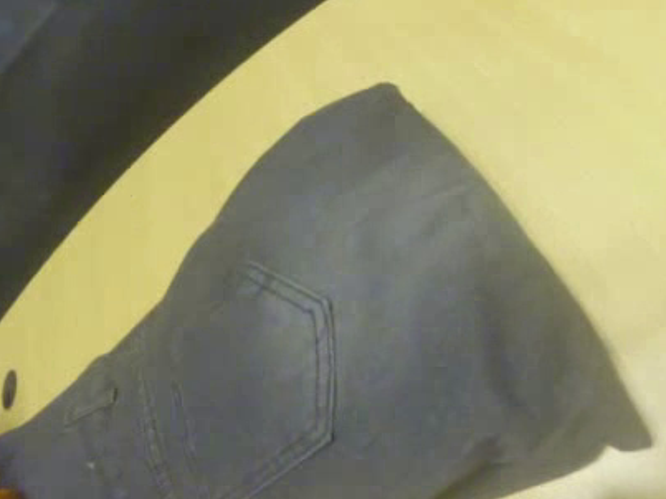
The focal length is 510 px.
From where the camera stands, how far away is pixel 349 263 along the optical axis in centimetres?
24.1

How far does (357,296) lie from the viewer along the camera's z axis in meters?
0.232

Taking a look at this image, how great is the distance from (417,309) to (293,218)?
0.095 m

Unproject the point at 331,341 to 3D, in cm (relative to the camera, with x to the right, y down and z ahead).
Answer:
(-0.1, 4.8, 23.2)

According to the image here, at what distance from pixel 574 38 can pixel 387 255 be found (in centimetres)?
21.0

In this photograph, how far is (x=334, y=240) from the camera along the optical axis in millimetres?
252

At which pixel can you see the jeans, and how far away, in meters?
(329,354), 0.230 meters

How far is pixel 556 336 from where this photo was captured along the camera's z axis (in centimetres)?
18.8

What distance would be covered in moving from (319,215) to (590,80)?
0.183 meters

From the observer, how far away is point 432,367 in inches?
7.93

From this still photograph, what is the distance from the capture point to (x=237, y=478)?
23.6 centimetres

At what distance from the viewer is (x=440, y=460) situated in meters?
0.183

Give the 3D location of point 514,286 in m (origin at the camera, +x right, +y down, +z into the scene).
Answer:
(0.076, 0.016, 0.202)

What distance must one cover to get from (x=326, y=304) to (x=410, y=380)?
0.060m

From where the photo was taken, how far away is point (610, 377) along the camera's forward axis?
0.174m
